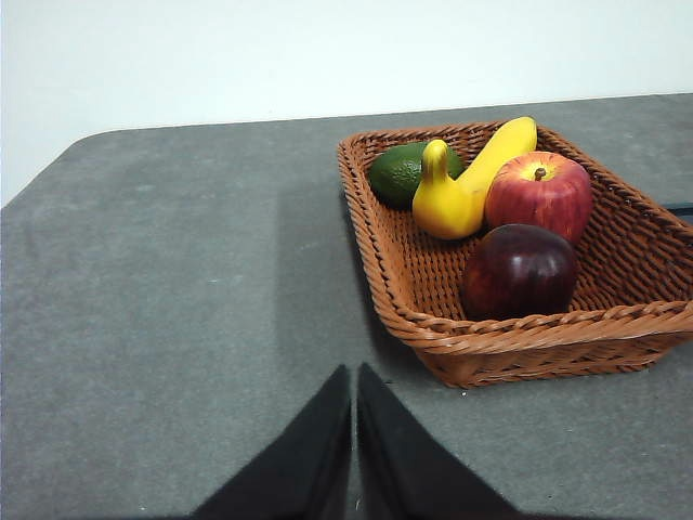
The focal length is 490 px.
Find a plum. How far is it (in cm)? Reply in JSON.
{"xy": [520, 272], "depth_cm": 26.5}
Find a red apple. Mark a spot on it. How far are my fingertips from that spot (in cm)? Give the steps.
Where the fingertips would meet: at (358, 379), depth: about 12.3 cm
Red apple: at (540, 194), depth: about 32.0 cm
Forward = object depth - fingertip depth = 32.0 - 12.3 = 19.7 cm
Right of the fingertips: about 12.0 cm
Down from the fingertips: about -7.3 cm
Straight-line distance = sqrt(forward^2 + right^2 + down^2) = sqrt(19.7^2 + 12.0^2 + (-7.3)^2) = 24.2 cm
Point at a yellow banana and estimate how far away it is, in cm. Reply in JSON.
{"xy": [471, 179], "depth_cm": 37.5}
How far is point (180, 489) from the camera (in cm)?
23.0
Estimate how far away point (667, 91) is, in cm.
76.0
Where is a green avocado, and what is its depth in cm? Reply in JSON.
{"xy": [401, 174], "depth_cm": 41.3}
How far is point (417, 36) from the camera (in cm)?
66.6
